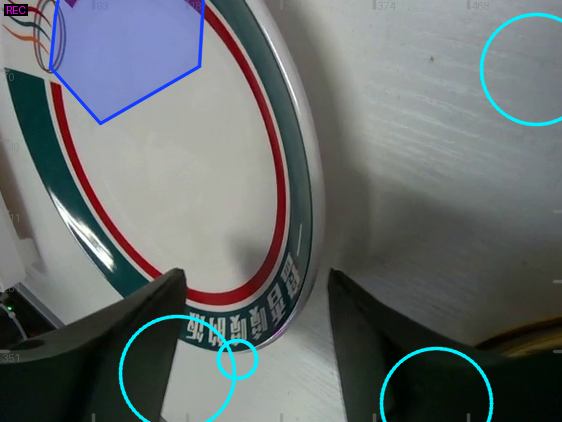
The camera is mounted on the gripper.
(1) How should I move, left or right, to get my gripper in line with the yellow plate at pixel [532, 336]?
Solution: right
